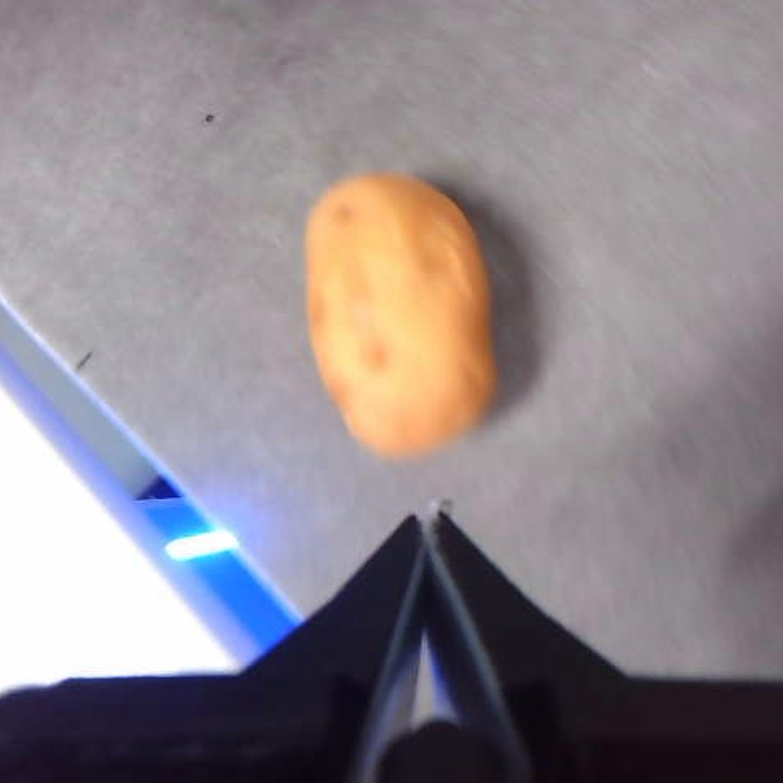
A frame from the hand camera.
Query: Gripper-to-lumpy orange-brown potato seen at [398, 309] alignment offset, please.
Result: Left by 1.0 cm; up by 1.4 cm.
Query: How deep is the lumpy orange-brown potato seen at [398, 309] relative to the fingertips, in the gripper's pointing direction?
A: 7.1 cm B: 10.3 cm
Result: B
